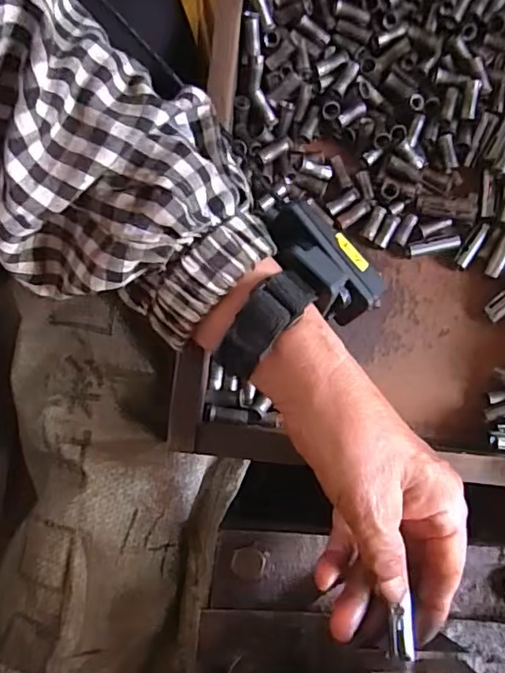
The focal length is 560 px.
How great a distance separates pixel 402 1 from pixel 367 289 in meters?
0.222

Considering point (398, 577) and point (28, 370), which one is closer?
point (398, 577)

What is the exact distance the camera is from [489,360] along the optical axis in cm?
38.9

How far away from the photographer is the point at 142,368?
1.273 ft

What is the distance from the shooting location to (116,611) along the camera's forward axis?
1.165 feet

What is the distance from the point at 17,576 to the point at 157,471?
119mm

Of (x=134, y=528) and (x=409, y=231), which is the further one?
(x=409, y=231)

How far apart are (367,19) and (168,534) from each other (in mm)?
367

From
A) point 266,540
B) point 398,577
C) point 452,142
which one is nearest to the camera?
point 398,577

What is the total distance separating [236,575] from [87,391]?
0.156 metres

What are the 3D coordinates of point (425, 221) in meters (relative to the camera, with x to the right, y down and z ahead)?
(0.123, -0.080, 0.393)

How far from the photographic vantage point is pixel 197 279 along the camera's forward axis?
0.269 meters

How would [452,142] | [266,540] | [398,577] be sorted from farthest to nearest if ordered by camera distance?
[452,142] → [266,540] → [398,577]

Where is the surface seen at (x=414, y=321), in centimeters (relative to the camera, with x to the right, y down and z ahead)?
(11.7, -0.9, 39.3)

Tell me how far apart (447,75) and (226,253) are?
23.5 cm

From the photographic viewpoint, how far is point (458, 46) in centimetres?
38.1

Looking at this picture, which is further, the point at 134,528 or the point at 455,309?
the point at 455,309

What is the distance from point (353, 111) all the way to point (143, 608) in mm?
360

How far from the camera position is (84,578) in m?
0.354

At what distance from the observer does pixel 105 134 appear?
0.264 metres

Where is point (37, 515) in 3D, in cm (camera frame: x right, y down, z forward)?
(-14.0, 11.9, 37.0)

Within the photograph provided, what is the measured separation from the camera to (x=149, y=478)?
1.201 ft

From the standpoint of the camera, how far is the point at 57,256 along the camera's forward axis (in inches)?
12.13
